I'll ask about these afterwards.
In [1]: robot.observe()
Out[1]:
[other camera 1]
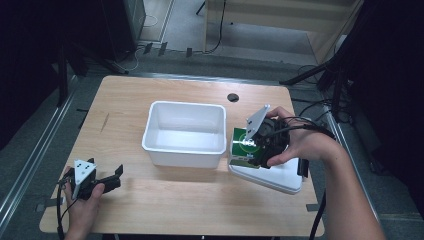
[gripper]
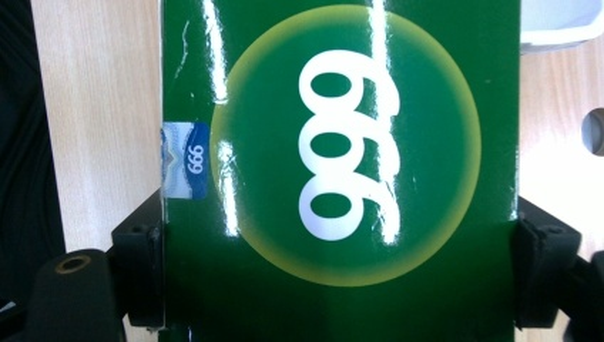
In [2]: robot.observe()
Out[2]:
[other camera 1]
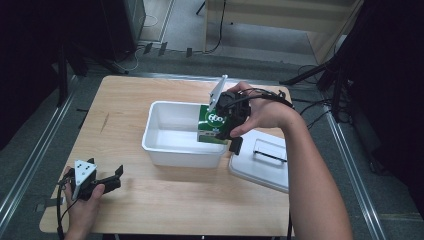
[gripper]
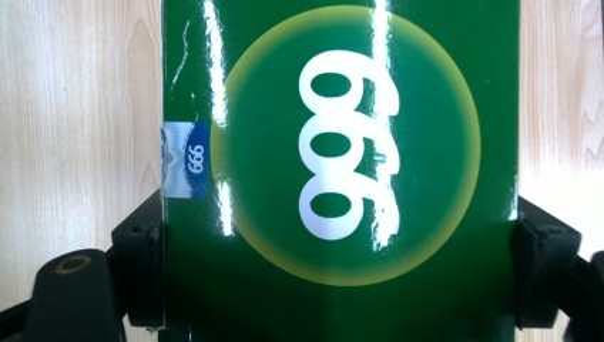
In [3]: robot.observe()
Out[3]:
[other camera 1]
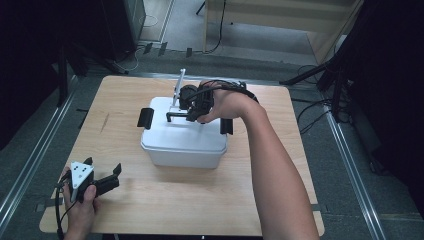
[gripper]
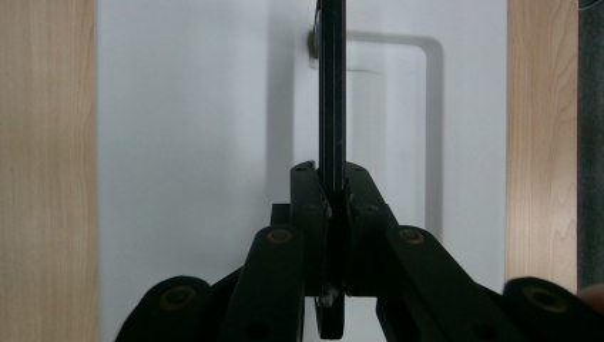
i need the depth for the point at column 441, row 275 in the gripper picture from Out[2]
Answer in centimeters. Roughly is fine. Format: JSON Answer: {"result_cm": 7}
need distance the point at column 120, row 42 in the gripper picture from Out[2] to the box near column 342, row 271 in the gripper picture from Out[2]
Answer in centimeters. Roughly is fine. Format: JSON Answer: {"result_cm": 29}
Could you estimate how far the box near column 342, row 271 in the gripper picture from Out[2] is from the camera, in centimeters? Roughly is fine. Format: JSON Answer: {"result_cm": 7}
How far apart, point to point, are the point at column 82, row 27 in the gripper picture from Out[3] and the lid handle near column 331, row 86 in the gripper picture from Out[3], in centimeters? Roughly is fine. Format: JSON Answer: {"result_cm": 26}
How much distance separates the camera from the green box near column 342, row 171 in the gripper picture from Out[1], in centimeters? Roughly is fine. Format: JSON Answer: {"result_cm": 7}
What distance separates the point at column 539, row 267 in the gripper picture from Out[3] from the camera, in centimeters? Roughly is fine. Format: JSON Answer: {"result_cm": 33}
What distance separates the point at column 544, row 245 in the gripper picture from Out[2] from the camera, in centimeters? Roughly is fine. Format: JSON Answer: {"result_cm": 7}
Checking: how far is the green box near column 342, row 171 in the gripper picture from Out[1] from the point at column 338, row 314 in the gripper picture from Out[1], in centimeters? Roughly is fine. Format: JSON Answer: {"result_cm": 3}
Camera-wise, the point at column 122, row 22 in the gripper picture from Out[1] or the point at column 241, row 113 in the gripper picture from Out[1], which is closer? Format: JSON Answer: {"result": "point at column 241, row 113 in the gripper picture from Out[1]"}
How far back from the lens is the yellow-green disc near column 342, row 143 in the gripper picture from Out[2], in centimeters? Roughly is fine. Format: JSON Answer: {"result_cm": 7}
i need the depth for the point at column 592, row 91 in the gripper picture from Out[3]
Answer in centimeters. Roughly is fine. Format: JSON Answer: {"result_cm": 111}
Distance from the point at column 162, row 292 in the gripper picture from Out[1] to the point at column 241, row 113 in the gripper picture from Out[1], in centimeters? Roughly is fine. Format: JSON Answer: {"result_cm": 4}
